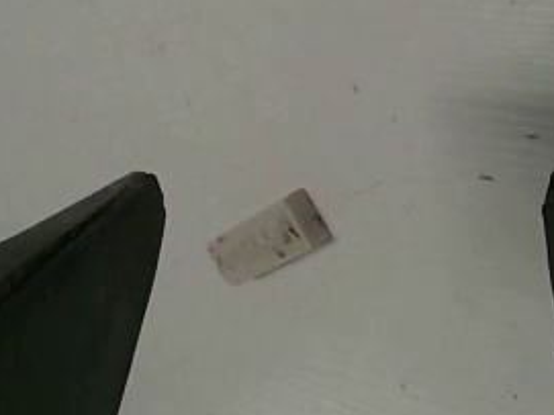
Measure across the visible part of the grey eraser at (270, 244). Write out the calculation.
Real size ≈ 2.2 cm
Edges: (254, 216), (284, 267)
Apparent size = sqrt((284 - 254)^2 + (267 - 216)^2) = 59 px
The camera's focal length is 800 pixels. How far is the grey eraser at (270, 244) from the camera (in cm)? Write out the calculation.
Depth = focal length * real size / apparent size = 800 * 2.2 / 59 = 29.8 cm
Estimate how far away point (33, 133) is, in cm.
37.9
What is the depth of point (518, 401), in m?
0.265
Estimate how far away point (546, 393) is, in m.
0.257
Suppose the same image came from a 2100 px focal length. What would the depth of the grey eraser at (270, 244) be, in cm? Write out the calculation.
Depth = focal length * real size / apparent size = 2100 * 2.2 / 59 = 78.3 cm
